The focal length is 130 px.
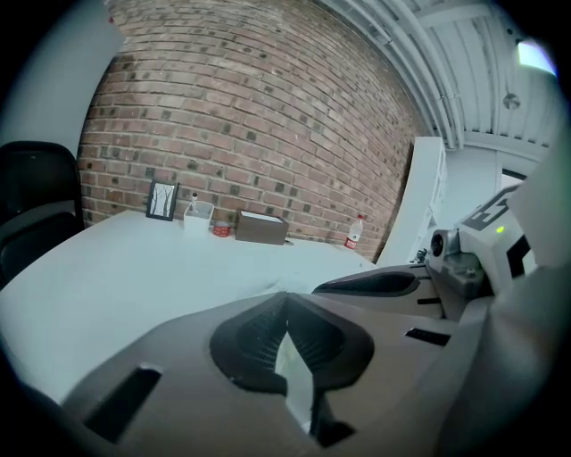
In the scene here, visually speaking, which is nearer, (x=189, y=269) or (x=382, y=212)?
(x=189, y=269)

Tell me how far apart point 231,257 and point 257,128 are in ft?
1.661

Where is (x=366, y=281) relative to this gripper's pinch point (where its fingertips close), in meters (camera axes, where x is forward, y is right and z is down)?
(0.008, 0.073, 0.002)

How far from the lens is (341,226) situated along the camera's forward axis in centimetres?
83.9

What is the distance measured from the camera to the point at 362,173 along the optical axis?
0.768 meters

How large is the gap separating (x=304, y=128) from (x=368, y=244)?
100.2cm

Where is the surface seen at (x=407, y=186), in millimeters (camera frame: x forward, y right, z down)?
(941, 1089, -358)

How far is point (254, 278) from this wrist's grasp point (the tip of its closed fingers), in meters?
0.231

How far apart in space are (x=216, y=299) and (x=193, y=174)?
1.540 feet

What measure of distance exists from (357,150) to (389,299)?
882 mm

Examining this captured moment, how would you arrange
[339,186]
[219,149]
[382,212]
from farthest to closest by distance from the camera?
[382,212]
[339,186]
[219,149]

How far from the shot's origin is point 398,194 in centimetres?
102.9

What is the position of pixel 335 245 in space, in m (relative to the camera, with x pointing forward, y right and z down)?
(0.791, 0.300, 0.117)

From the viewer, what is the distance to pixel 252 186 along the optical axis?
551 mm

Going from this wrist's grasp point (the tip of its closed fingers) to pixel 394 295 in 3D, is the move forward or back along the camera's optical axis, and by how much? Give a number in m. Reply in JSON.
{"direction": "back", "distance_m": 0.036}

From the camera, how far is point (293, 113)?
50.0 centimetres

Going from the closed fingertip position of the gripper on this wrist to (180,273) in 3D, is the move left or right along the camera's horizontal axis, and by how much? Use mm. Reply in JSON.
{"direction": "left", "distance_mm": 232}

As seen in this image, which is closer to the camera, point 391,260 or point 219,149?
point 219,149

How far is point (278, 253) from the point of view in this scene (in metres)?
0.483

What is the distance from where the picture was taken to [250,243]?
1.594 feet

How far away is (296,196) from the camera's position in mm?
648

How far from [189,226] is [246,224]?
19.6cm

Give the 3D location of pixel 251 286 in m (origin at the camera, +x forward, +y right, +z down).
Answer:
(0.280, -0.077, 0.134)

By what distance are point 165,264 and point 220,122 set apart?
520mm

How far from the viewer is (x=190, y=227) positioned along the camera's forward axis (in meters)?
0.395

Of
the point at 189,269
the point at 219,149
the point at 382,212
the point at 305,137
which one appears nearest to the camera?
the point at 189,269

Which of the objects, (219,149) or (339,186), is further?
(339,186)
